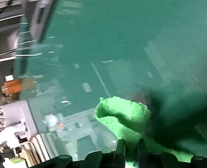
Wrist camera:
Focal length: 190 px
The distance from the camera to the bright green cloth at <124, 115> comes out to 6 inches.
The distance from the camera to pixel <39, 9> comes out to 13 inches.
The distance from the camera to pixel <1, 84> comes out to 27 inches.
The distance from the camera to pixel <43, 11> comes out to 13 inches.
The distance from the camera to pixel <94, 105> comes out to 11 inches.
